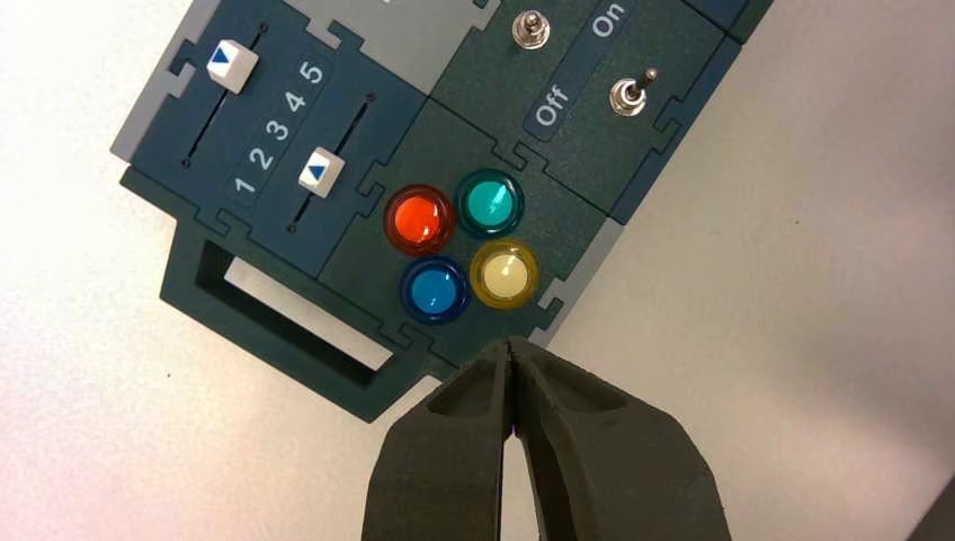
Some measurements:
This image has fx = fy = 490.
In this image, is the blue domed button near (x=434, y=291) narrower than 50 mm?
yes
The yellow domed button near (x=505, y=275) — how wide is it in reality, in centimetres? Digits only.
3.2
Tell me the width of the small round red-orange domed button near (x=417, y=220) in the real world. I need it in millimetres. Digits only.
32
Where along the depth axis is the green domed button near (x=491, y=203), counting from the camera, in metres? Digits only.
0.219
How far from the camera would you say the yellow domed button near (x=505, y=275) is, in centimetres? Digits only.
22.4
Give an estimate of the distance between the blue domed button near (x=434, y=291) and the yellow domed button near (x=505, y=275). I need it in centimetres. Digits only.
3.3
